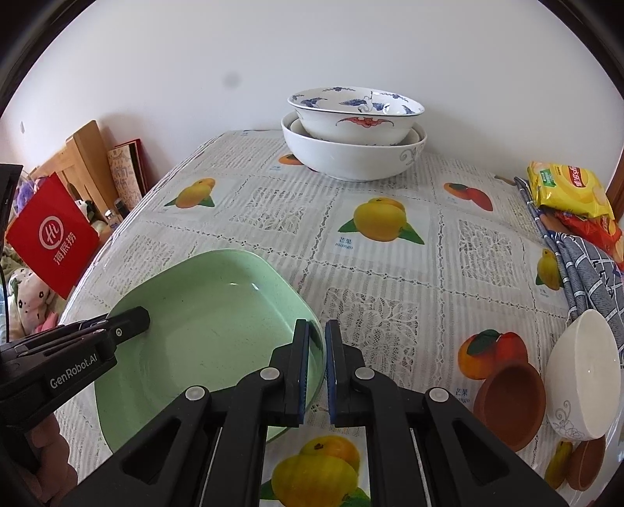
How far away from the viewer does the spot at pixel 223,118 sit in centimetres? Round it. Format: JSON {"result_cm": 42}
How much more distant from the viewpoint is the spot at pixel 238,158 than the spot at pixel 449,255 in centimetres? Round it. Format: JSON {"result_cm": 13}
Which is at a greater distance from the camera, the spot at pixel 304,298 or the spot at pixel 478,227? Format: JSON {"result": "spot at pixel 478,227"}
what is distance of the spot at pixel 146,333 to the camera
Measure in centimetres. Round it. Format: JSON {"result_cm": 15}
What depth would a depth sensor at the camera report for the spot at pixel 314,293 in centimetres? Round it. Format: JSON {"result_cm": 20}
